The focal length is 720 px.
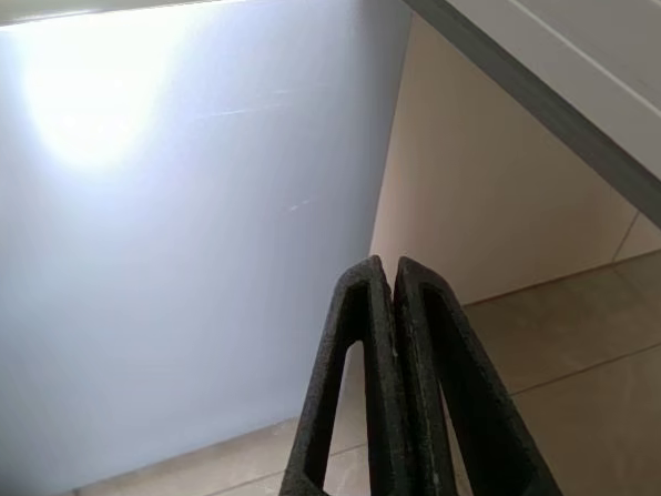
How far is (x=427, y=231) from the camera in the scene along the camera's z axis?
3.773 ft

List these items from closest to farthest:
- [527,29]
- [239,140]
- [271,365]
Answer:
[527,29]
[239,140]
[271,365]

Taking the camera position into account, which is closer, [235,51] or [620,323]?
[235,51]

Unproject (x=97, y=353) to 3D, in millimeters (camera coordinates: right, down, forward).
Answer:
(-299, 136, 908)

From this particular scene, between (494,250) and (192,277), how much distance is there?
594 millimetres

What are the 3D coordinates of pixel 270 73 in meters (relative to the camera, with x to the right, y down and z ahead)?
(-0.061, -0.175, 0.744)

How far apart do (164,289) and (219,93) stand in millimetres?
270

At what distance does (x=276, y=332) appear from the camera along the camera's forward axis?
1033 millimetres

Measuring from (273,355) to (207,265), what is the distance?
0.787 feet

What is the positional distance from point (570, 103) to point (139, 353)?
64.7 cm

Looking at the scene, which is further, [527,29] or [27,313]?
[27,313]

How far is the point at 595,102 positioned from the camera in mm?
499

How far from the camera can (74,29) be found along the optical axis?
632 millimetres

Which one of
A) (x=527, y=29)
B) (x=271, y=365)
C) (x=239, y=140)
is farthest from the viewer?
(x=271, y=365)

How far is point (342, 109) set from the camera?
32.05 inches

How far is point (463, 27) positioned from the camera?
60.7 cm

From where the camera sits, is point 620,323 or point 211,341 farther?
point 620,323

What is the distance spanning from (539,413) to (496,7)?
91.3cm

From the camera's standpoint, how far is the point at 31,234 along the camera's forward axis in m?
0.750

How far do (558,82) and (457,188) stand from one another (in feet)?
1.911

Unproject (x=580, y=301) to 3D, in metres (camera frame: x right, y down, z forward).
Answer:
(0.523, 0.113, 1.489)

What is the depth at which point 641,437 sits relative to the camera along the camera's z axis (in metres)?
1.279

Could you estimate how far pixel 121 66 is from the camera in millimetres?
670
